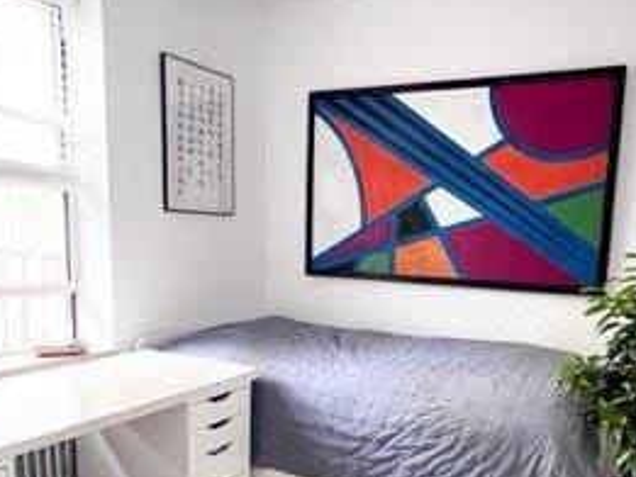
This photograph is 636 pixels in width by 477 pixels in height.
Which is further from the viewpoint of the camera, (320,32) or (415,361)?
(320,32)

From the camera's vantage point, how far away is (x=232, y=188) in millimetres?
3399

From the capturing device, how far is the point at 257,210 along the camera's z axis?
362cm

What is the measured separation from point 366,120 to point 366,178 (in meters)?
0.30

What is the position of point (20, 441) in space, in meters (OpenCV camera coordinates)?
(-0.77, 0.54, 1.56)

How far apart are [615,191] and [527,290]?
0.58 meters

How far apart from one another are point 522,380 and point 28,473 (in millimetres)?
1908

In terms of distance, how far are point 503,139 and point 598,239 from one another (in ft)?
2.11

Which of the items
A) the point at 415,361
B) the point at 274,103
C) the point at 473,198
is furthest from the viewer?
the point at 274,103

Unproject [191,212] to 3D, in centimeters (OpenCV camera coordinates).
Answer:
(-61, -9, 312)

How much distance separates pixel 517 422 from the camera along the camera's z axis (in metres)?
1.91

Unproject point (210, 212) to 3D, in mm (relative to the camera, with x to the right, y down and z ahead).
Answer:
(-536, -95, 3238)

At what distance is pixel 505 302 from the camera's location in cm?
294

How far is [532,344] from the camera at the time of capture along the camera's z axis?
112 inches

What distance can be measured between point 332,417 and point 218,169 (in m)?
1.57

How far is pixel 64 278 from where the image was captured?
273 cm

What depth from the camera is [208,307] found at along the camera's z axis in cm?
324

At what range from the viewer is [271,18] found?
3672 millimetres

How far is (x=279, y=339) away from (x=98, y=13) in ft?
5.13

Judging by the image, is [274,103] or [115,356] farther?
[274,103]

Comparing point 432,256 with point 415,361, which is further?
point 432,256

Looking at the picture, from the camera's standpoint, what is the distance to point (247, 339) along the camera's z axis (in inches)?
115

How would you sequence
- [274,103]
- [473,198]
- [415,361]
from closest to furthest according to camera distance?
[415,361] → [473,198] → [274,103]
